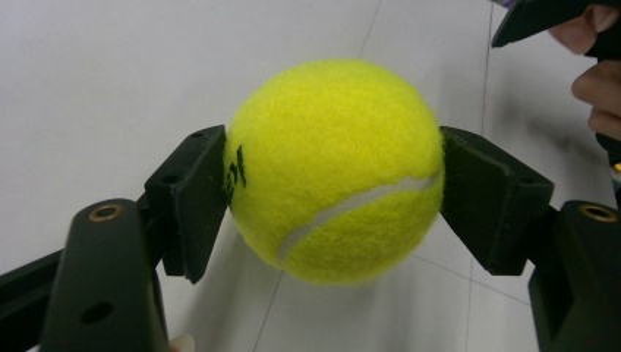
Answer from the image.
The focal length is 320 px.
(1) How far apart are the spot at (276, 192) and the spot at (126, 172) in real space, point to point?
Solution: 9.0 cm.
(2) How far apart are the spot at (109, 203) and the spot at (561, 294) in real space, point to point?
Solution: 10.4 cm.
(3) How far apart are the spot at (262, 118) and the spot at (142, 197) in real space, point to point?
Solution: 3.8 cm.
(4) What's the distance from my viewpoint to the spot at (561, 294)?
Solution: 6.8 cm.
